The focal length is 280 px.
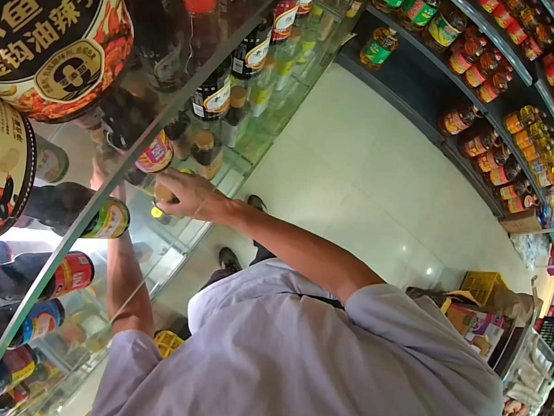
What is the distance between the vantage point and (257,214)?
1.467ft

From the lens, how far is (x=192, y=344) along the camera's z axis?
1.266 ft

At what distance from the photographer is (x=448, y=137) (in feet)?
5.07

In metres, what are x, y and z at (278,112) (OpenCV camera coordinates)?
(0.014, -0.365, 1.043)

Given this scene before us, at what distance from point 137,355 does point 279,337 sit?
0.19m

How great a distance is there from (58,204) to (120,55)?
0.796 feet

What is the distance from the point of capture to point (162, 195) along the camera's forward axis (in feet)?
1.49

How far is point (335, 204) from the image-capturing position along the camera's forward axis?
146.7cm

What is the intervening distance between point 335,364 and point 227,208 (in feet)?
1.00

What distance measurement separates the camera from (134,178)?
1.635ft

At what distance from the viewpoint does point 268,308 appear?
1.308ft

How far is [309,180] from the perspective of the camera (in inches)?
57.80

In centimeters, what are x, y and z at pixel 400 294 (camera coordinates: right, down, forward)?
(15.8, 10.9, 31.8)

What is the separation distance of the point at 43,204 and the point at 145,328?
245mm

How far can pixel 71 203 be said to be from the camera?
0.797ft

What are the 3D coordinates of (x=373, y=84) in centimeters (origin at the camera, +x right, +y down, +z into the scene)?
(63.4, -72.7, 155.6)
